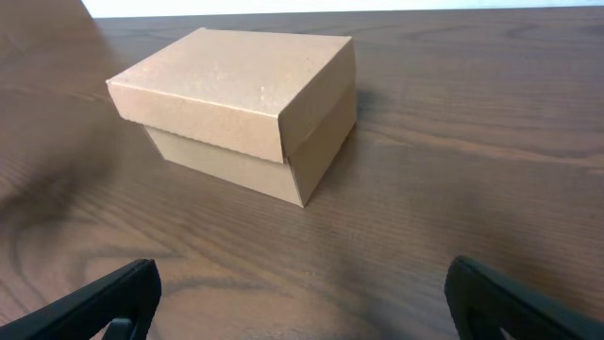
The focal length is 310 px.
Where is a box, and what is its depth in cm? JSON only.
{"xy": [240, 98], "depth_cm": 22.8}
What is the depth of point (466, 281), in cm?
8.3
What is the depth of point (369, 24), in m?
0.529
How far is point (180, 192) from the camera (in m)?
0.325
